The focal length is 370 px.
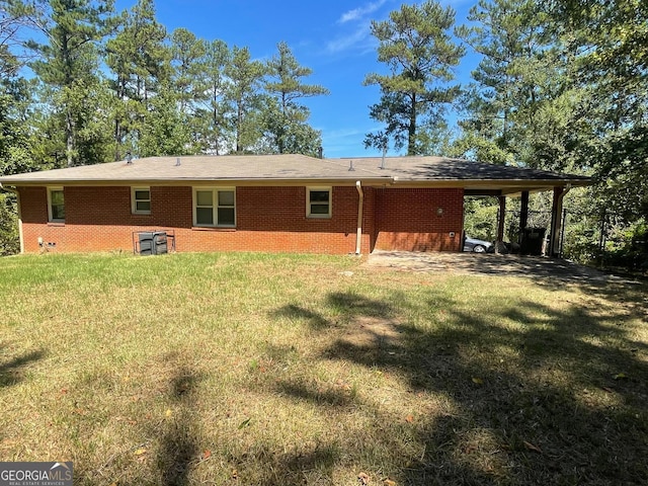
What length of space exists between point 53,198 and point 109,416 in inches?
524

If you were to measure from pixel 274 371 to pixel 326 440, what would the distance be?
3.41 ft

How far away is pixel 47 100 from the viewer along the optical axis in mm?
24797

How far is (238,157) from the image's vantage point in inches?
582

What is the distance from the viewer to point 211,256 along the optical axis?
987 cm

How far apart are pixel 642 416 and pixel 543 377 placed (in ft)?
2.27

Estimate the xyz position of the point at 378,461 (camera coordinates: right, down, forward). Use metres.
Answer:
(0.32, 1.29, 2.17)

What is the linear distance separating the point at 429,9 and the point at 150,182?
22.9 m

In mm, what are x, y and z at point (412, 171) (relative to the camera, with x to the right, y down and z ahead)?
(2980, -2401, 12297)

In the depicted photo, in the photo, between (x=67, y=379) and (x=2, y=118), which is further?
(x=2, y=118)

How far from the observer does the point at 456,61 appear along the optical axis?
82.9 ft

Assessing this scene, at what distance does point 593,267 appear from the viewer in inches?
379

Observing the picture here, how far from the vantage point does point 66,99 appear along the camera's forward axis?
22.5 meters

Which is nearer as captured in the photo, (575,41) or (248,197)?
(248,197)

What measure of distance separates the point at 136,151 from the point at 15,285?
78.1 feet

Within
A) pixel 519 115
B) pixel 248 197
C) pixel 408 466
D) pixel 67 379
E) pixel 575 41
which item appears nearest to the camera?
pixel 408 466

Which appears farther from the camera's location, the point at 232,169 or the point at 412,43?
the point at 412,43

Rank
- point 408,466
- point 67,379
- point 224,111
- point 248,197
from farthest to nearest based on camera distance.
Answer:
point 224,111 > point 248,197 > point 67,379 > point 408,466

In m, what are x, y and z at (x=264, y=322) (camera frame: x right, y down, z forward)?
(-0.73, 0.98, 4.51)

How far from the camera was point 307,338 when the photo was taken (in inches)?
159

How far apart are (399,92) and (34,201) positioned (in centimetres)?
2287

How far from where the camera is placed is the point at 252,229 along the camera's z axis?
11.3m

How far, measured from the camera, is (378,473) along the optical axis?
208 cm
